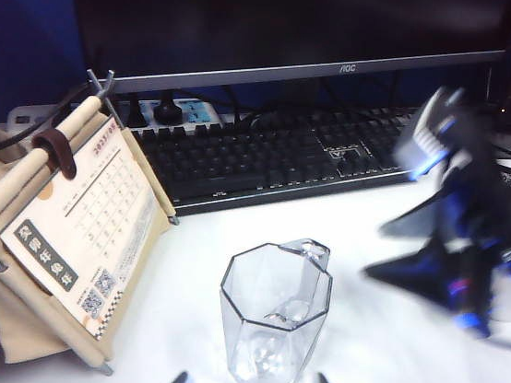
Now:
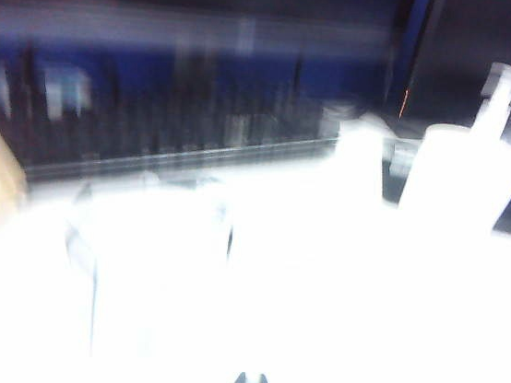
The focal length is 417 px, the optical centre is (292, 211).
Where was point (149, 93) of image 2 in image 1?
[262, 130]
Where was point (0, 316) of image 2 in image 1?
[168, 330]
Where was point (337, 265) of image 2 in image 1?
[414, 300]
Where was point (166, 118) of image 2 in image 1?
[275, 156]
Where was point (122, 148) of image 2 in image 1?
[242, 188]
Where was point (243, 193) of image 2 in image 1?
[337, 224]
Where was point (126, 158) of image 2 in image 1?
[246, 195]
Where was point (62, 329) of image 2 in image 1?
[209, 343]
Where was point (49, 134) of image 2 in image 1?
[190, 177]
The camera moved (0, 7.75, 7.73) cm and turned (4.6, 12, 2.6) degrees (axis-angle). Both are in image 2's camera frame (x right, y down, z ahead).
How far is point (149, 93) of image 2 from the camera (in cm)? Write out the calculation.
Same point in image 1: (262, 130)
Lens distortion: small
Without the rotation = (262, 130) rotated by (-4.6, -12, -2.6) degrees = (169, 165)
Parallax in y = 165 - 93 = 72 px
Pixels from centre = 165 - 211 = -46 px
Depth = (focal length * move down - pixels from centre * move ahead) / parallax = (417 * 7.75 - (-46) * 7.73) / 72 = (3231.75 - (-355.58)) / 72 = 3587.33 / 72 = 49.8 cm
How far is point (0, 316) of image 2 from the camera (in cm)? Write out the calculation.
Same point in image 1: (168, 330)
Lens distortion: small
Without the rotation = (168, 330) rotated by (-4.6, -12, -2.6) degrees = (67, 388)
Parallax in y = 388 - 316 = 72 px
Pixels from centre = 388 - 211 = 177 px
Depth = (focal length * move down - pixels from centre * move ahead) / parallax = (417 * 7.75 - 177 * 7.73) / 72 = (3231.75 - 1368.21) / 72 = 1863.54 / 72 = 25.9 cm
